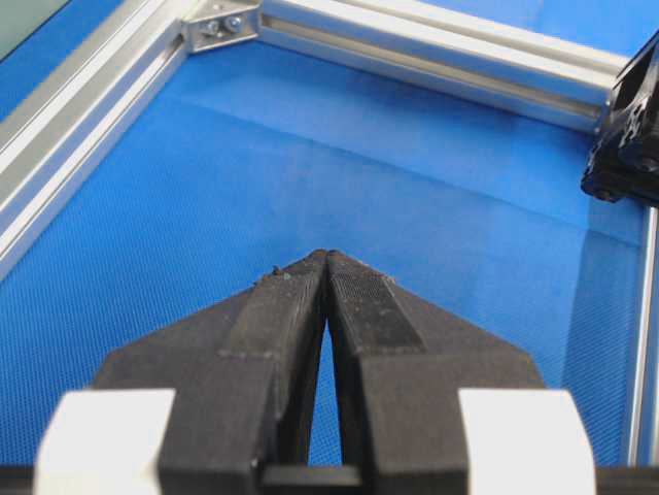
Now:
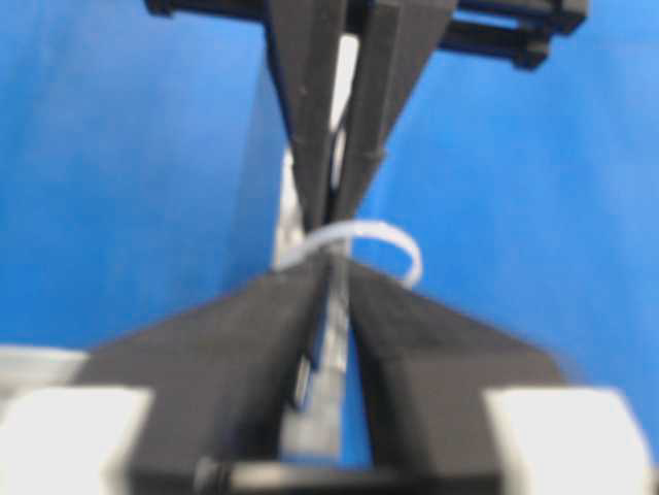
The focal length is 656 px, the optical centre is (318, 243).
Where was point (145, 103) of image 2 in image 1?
hidden
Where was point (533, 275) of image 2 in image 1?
out of view
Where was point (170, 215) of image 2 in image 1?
out of view
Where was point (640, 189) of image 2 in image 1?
out of view
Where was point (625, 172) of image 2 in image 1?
out of view
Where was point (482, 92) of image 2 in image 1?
out of view
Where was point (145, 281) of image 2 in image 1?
out of view
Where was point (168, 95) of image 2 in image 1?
hidden
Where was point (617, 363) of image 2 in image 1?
out of view
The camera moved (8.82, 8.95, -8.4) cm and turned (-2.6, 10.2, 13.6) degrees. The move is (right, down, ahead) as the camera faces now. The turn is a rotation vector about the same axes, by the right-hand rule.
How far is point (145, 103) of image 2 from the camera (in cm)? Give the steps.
In image 1: hidden, so can't triangulate
Depth by eye ~ 32.7 cm
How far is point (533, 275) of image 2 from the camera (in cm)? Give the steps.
In image 1: out of view, so can't triangulate
Depth by eye ~ 28.0 cm
